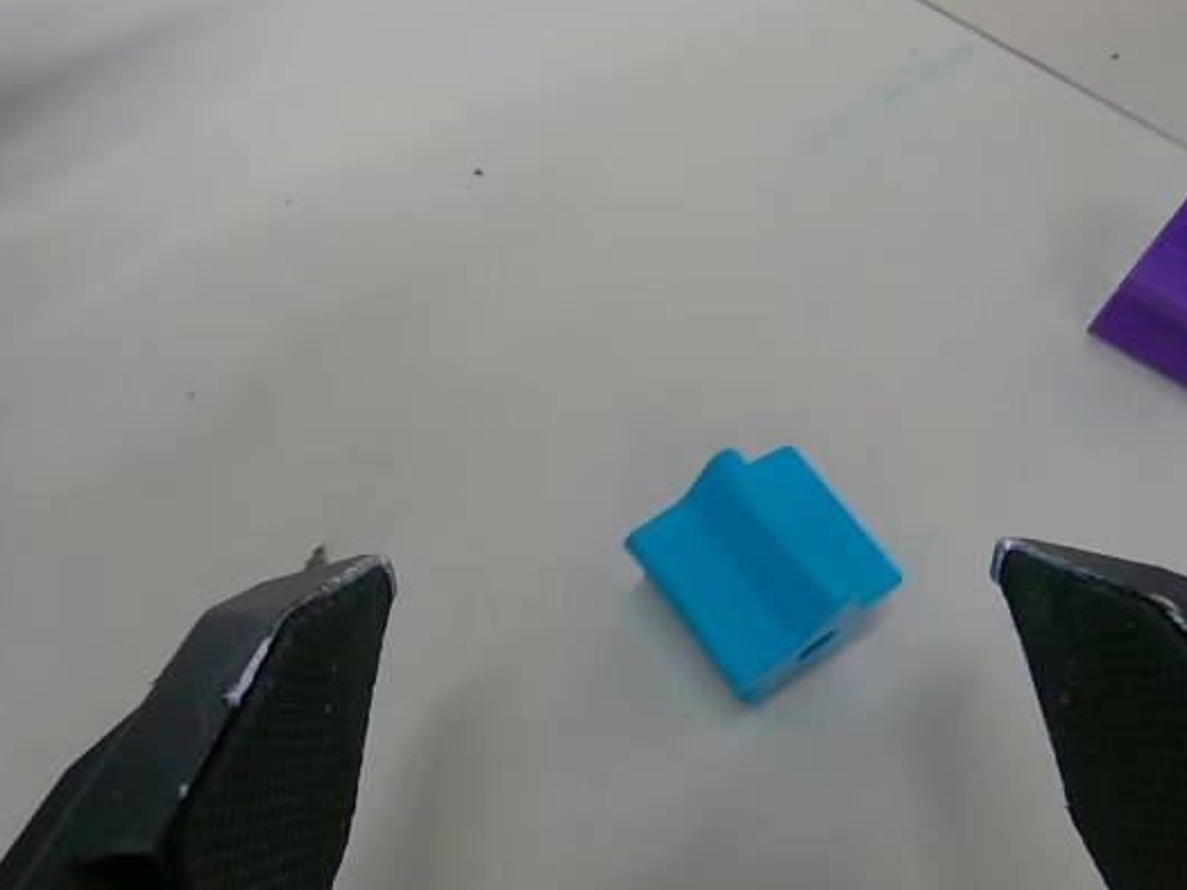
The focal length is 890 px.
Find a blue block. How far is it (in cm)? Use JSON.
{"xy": [759, 558], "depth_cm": 13.0}
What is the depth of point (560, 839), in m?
0.12
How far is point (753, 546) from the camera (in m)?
0.13
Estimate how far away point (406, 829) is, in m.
0.12
